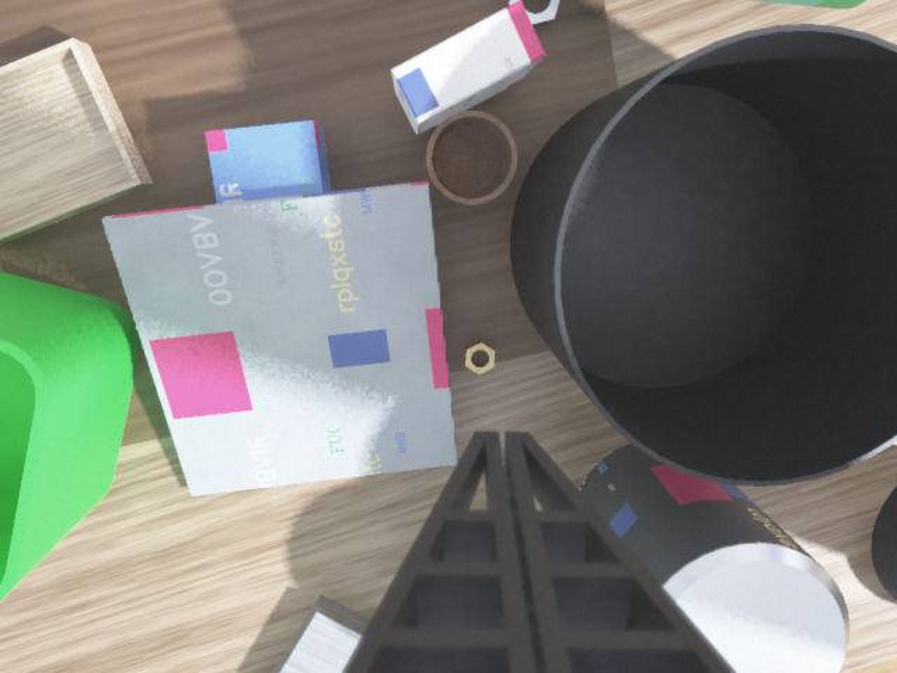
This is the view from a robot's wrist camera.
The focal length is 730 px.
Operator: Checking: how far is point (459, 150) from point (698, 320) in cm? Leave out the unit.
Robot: 13
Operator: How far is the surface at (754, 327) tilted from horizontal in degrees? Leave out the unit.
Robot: 0
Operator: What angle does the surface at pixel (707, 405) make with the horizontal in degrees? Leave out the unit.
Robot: 89
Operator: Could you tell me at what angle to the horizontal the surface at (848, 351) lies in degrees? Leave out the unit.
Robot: 90
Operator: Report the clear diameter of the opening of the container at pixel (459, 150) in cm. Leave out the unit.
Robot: 3
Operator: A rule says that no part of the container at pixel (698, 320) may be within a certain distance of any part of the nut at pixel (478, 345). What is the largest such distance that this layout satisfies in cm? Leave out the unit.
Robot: 2
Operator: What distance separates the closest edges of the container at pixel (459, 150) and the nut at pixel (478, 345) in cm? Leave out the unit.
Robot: 6
